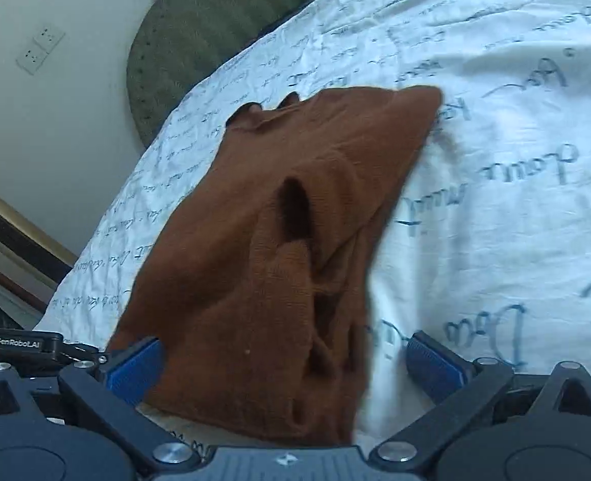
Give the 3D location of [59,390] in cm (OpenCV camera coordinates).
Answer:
(-5.5, 3.5, 7.2)

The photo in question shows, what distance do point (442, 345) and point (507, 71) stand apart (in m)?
0.164

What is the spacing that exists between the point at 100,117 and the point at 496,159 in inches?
47.02

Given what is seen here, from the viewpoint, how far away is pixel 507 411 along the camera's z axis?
74 mm

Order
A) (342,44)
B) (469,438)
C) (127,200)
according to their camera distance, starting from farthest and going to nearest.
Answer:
(127,200)
(342,44)
(469,438)

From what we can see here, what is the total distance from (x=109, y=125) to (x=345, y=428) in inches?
47.63

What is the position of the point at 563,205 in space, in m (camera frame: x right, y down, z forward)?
(0.102, -0.014, 0.119)

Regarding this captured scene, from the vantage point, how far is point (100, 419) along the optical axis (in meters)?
0.061

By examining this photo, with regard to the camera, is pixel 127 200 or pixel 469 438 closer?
pixel 469 438

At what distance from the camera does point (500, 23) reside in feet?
0.707

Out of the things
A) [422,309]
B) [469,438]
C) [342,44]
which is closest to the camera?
[469,438]

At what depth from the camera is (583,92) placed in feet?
0.439

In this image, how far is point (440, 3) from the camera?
0.985 feet

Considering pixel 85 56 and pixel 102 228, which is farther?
pixel 85 56

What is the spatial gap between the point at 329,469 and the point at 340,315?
97mm

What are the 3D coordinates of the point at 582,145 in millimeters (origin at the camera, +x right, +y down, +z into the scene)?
(121, -41, 124)

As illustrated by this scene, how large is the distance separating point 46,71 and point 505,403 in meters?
1.322

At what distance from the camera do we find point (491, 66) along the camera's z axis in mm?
192

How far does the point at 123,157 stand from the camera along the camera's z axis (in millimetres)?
1130

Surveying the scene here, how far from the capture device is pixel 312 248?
15.8cm

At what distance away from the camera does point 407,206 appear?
176 mm

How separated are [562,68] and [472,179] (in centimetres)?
8.4
